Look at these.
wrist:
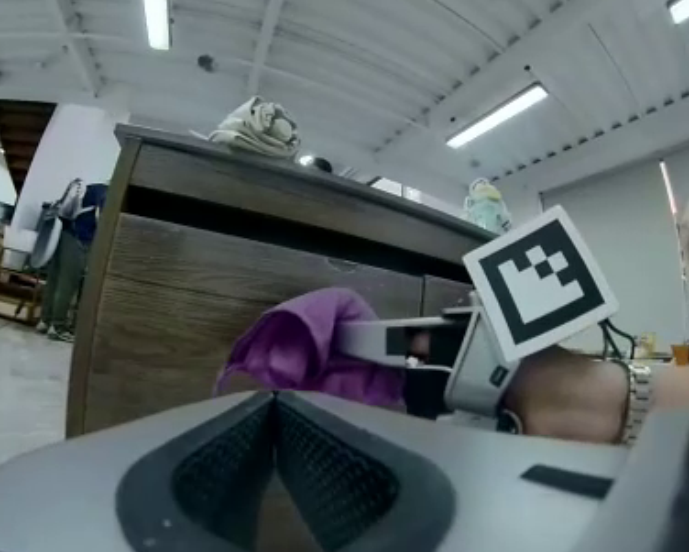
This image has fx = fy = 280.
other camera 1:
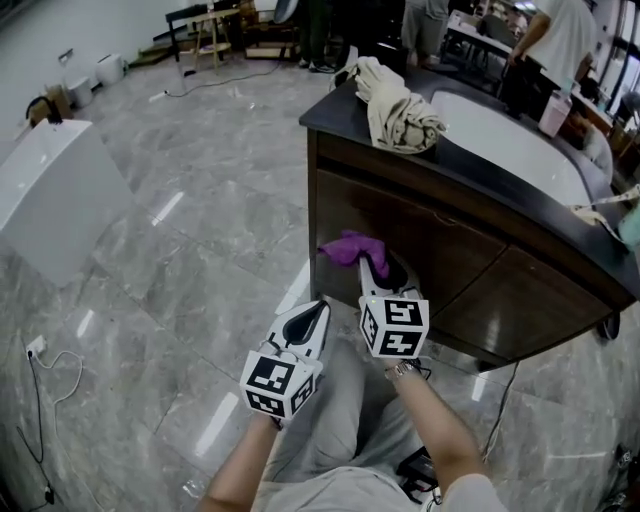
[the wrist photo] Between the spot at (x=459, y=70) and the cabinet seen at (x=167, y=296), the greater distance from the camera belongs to the spot at (x=459, y=70).
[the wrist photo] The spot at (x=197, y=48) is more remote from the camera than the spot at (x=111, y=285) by 1.7 metres.
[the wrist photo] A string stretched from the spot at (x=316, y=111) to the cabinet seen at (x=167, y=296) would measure 3.3 metres.
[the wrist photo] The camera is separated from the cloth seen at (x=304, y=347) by 0.2 metres.
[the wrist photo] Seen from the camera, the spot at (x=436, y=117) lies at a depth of 2.8 metres.
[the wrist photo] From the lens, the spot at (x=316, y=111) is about 2.9 metres away.
